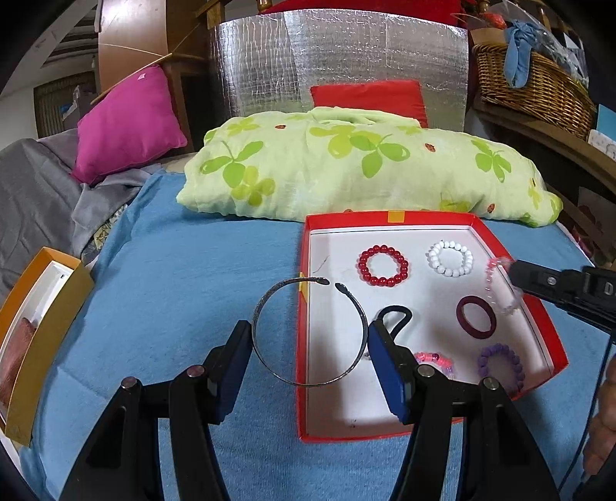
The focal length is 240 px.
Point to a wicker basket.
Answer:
(535,84)

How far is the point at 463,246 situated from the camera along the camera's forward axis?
0.27 meters

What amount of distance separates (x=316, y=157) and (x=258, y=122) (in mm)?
181

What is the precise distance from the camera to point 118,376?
6.90 inches

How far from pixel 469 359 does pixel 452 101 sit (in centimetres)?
95.5

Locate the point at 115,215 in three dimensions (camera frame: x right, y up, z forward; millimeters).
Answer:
(-443, 113, 401)

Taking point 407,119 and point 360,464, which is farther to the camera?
point 407,119

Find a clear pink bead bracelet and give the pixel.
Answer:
(500,287)

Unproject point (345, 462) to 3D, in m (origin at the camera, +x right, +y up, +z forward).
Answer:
(0.027, -0.142, 0.124)

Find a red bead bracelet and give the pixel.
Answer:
[384,265]

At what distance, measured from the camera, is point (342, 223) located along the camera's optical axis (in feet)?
1.05

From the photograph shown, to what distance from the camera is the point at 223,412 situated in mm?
67

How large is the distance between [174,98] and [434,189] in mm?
801

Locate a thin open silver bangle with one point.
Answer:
(269, 304)

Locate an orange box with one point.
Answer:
[42, 331]

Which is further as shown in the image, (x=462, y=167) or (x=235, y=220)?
(x=235, y=220)

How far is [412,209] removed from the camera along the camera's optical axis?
327 millimetres

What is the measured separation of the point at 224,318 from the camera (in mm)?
232

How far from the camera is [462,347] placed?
175 millimetres

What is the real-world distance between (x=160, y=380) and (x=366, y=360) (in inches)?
7.70

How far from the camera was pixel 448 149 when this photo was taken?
29.5 centimetres

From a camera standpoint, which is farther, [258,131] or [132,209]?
[132,209]

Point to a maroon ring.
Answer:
(475, 316)
